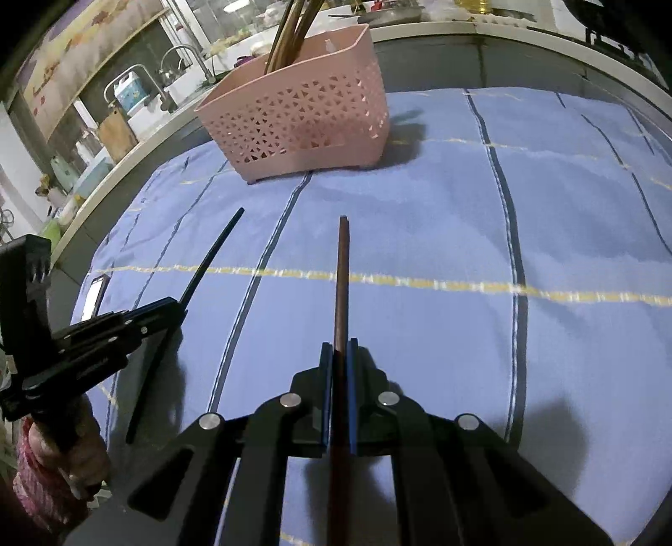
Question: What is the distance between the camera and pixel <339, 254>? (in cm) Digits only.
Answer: 15.9

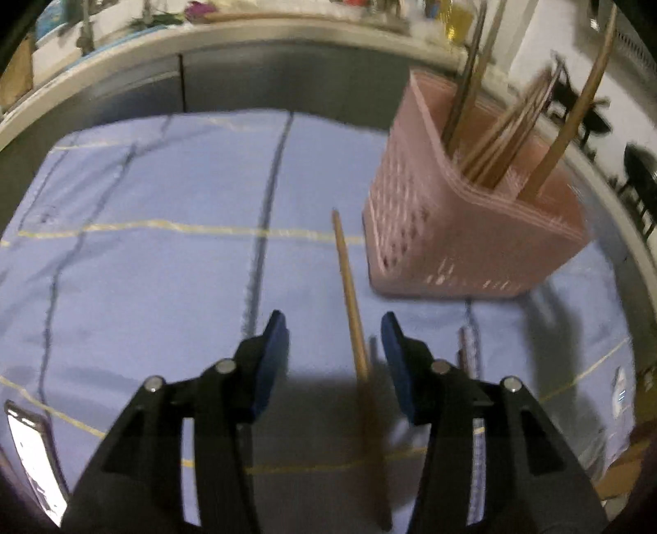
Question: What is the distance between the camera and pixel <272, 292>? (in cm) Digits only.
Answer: 15.5

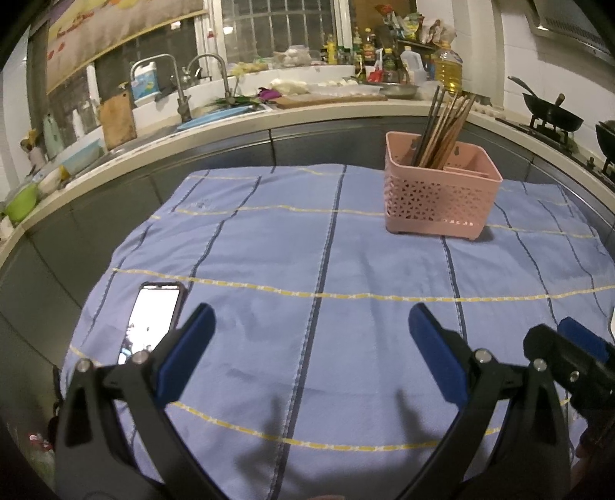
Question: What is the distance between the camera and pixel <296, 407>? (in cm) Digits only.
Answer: 16.7

